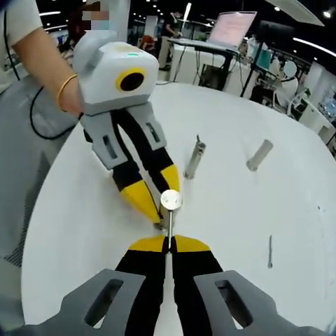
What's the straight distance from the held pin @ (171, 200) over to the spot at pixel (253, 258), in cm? ~15.2 centimeters
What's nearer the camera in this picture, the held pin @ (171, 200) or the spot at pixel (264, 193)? the held pin @ (171, 200)
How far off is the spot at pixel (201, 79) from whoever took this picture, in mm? ~1849 millimeters
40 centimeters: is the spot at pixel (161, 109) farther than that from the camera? nope
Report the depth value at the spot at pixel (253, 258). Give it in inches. ~5.9 inches
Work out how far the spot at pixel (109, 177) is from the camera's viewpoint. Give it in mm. ~202 millimeters
